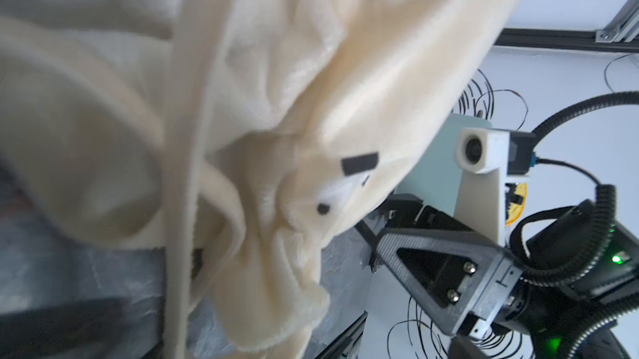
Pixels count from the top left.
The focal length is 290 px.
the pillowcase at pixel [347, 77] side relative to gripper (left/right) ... right
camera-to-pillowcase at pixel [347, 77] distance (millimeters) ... 82
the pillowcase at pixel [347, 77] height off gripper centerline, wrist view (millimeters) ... up 72
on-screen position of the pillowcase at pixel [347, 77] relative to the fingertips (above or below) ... above
